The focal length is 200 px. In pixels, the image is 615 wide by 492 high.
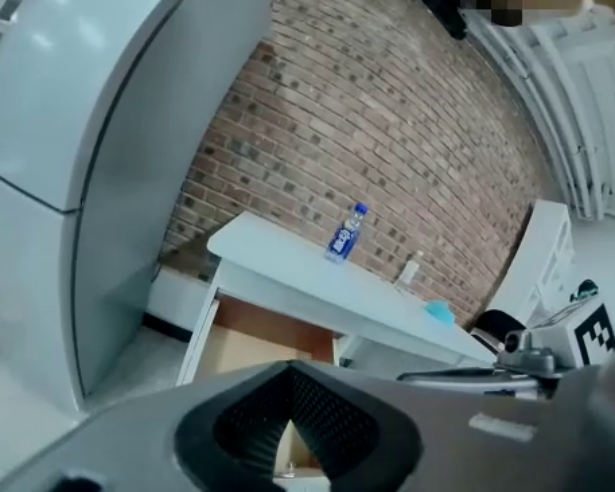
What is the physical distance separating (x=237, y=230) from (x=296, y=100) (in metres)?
0.671

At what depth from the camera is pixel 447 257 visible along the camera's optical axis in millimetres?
1123

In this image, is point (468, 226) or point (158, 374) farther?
point (468, 226)

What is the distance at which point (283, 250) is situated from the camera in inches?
18.28

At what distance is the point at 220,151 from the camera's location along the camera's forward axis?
0.741 metres

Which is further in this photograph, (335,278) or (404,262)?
(404,262)

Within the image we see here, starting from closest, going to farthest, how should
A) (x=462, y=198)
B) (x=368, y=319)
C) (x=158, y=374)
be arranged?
1. (x=368, y=319)
2. (x=158, y=374)
3. (x=462, y=198)

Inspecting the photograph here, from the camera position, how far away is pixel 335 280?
1.502ft

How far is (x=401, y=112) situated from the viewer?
0.860m

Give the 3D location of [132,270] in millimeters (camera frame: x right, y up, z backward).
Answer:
(-565, -71, -518)

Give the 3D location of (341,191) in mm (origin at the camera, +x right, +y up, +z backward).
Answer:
(149, 240, -890)

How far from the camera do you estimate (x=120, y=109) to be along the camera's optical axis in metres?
0.229

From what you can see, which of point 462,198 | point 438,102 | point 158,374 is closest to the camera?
point 158,374

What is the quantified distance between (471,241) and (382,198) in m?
0.746

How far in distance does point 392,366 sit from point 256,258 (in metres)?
0.868

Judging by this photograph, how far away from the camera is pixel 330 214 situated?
0.906 metres

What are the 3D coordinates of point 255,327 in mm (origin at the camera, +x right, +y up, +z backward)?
(-115, -181, -418)

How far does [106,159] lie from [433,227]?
1.314m

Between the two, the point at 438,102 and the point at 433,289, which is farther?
the point at 433,289

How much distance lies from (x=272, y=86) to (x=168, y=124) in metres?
0.513

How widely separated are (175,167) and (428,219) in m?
1.167

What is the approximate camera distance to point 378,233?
3.215 feet

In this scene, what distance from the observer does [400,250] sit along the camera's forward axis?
1032mm
